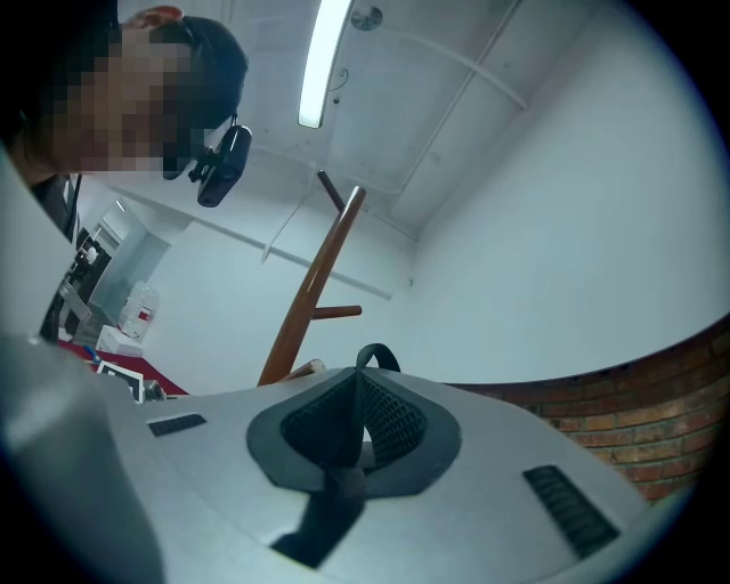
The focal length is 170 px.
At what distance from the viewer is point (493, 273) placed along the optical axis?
2.615 feet

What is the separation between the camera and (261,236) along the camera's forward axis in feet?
4.820

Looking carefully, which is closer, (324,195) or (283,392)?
(283,392)

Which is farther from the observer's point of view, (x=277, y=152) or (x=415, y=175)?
(x=277, y=152)

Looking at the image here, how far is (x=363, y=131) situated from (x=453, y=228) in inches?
50.62

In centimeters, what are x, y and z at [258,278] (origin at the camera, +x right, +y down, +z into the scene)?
(-87.7, -6.3, 133.0)

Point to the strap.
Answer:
[341, 479]

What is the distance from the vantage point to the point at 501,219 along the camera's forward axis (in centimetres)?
82.1

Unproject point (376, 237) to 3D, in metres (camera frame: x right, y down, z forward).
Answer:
(0.159, -0.535, 1.861)

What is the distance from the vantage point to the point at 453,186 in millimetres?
1456

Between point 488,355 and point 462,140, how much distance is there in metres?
1.611

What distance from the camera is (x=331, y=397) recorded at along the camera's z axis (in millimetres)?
78

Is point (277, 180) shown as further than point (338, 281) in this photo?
Yes

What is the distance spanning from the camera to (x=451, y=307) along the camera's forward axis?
41.55 inches

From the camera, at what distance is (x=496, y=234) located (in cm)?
83.5

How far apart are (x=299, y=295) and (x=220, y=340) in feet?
4.362

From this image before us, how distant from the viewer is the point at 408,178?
61.02 inches

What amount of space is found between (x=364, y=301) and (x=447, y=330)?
75.7 cm
